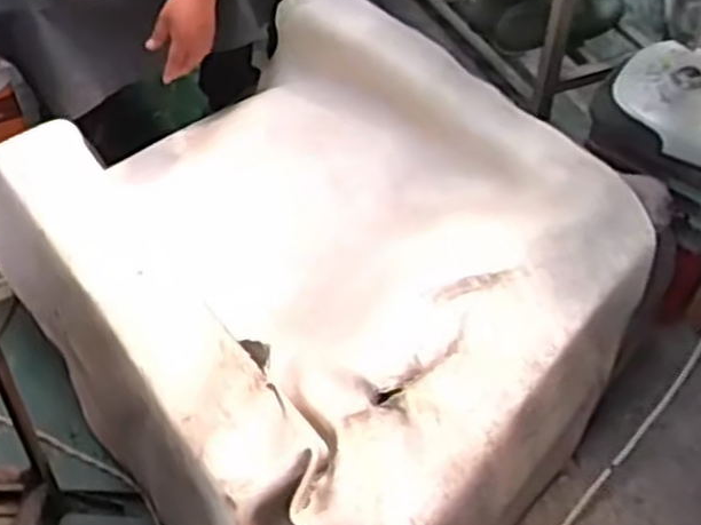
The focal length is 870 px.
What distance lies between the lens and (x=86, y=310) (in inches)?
46.45

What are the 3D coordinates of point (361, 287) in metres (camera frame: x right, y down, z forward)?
(0.013, 0.035, 1.270)

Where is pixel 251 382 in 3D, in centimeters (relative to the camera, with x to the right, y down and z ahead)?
(-12.2, 14.5, 107.1)

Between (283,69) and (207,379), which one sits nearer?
(207,379)

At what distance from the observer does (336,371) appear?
1105 mm

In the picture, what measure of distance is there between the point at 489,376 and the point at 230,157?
643 mm

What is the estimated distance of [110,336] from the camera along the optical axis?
3.726ft

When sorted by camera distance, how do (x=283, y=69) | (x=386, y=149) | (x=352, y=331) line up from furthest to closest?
1. (x=283, y=69)
2. (x=386, y=149)
3. (x=352, y=331)

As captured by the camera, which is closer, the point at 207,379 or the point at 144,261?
the point at 207,379

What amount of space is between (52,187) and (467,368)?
2.208 feet

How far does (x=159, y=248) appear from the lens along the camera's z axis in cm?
124.8

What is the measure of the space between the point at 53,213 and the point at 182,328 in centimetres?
31.0

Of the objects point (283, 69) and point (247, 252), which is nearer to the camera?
point (247, 252)

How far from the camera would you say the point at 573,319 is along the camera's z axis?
46.81 inches

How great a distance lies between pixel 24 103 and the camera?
1.66 m

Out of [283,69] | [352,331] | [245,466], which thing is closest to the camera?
[245,466]

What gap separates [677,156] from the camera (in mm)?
1439

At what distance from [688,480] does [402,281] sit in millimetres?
533

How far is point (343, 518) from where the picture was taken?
3.198ft

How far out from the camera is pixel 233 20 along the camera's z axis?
154.2cm

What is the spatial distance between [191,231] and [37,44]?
0.45 meters

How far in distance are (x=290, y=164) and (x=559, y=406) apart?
0.59m

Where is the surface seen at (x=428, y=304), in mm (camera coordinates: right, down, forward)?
(98, 53, 1159)
